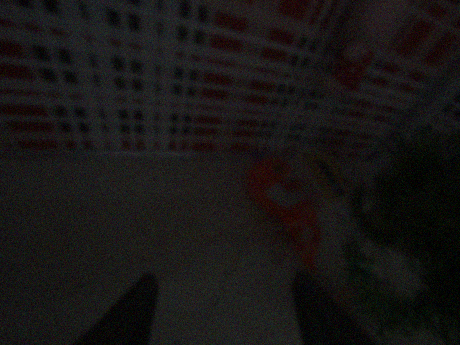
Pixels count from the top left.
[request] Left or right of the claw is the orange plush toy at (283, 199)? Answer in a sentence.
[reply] To bring the tool in line with the orange plush toy at (283, 199), nudge it right.
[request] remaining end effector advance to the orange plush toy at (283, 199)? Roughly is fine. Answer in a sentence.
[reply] Moving straight along its axis, the tool tip reaches the level of the orange plush toy at (283, 199) after 245 mm.
